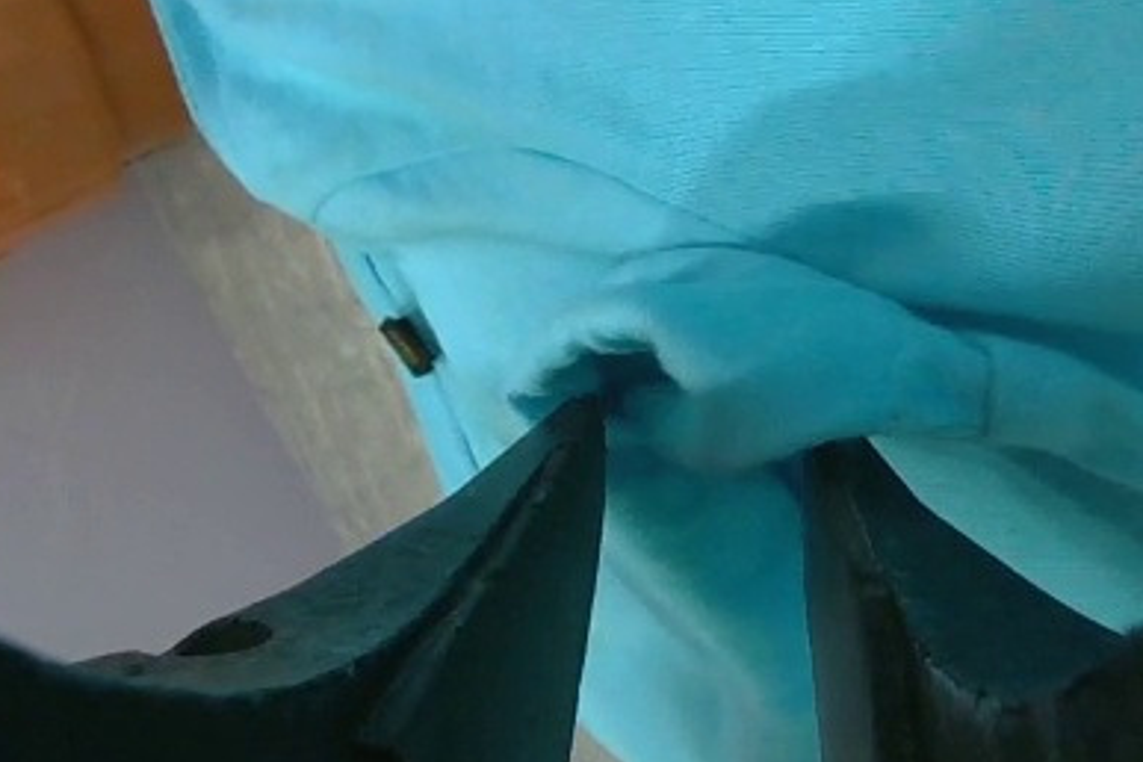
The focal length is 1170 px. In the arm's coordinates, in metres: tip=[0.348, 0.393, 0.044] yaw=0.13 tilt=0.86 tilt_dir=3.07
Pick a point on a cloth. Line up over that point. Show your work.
Cloth: pixel (1055, 42)
Spot straight below the gripper: (699, 433)
Offset right in the picture ≈ 0.027 m
Offset up in the picture ≈ 0.059 m
Picture right, in the arm's axes = (cos(yaw), sin(yaw)) = (cos(0.13), sin(0.13)) = (0.992, 0.130)
Picture up, in the arm's axes = (-sin(yaw), cos(yaw)) = (-0.130, 0.992)
Move = offset right · picture right + offset up · picture up = 0.027 · (0.992, 0.130) + 0.059 · (-0.130, 0.992) = (0.019, 0.062) m
Goal = tip + move = (0.348, 0.393) + (0.019, 0.062) = (0.367, 0.455) m
Distance to move = √(0.019² + 0.062²) = 0.065 m
Lined up already (within 0.02 m)? 0.065 ≥ 0.02, so no
